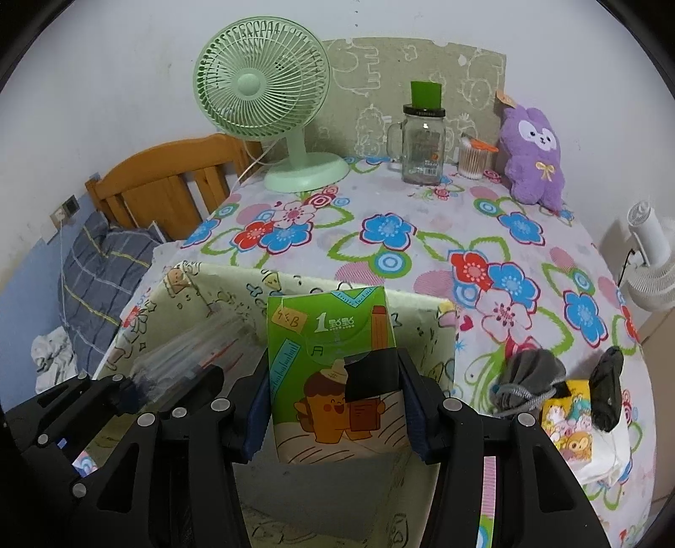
Report the depth value at pixel (471,138). No need to be exact. Say it as you would aloud.
Answer:
thirty-nine centimetres
Estimate how far pixel (388,416) lies from pixel (292,231) in the physical scene. No need to be exact. Say it as you would aloud.
Answer:
thirty-one centimetres
What's the distance to pixel (388,416) from the camera position? No need to be exact. Say it as you would aloud.
Answer:
nine centimetres
Is pixel (254,413) less than 20 centimetres out from the lens?
Answer:
yep
Compare pixel (386,221) with pixel (348,312): which one is closer to the camera?
Answer:
pixel (348,312)
Tell me the distance from the viewpoint to pixel (292,231). No need to be exact. Say it as you would aloud.
Answer:
thirty-five centimetres
At what distance from the camera does pixel (321,416) appear? No need to be exact. Say it as you would aloud.
Answer:
nine centimetres
